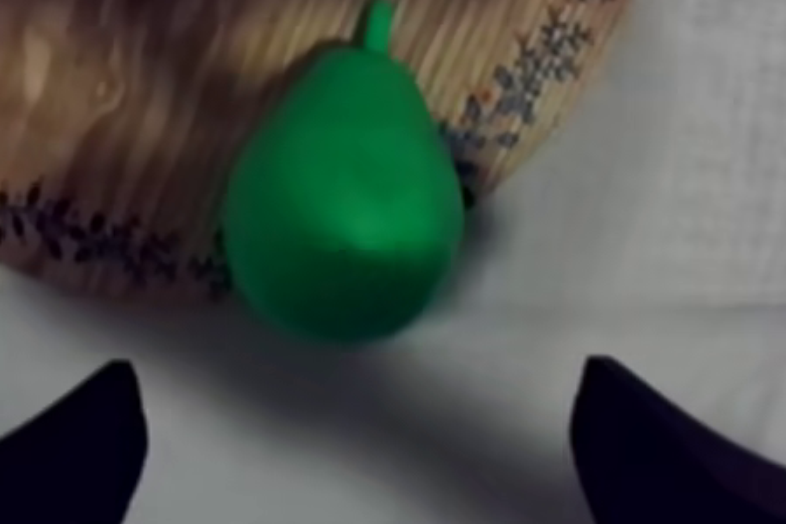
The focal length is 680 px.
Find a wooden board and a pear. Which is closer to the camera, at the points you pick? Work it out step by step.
Wooden board: pixel (42, 62), depth ≈ 19.1 cm
Pear: pixel (341, 206), depth ≈ 14.7 cm
Depths: 14.7 < 19.1
Closer to the camera: pear
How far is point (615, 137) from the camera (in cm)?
22.0
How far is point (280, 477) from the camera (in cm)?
25.0
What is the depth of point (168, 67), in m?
0.196
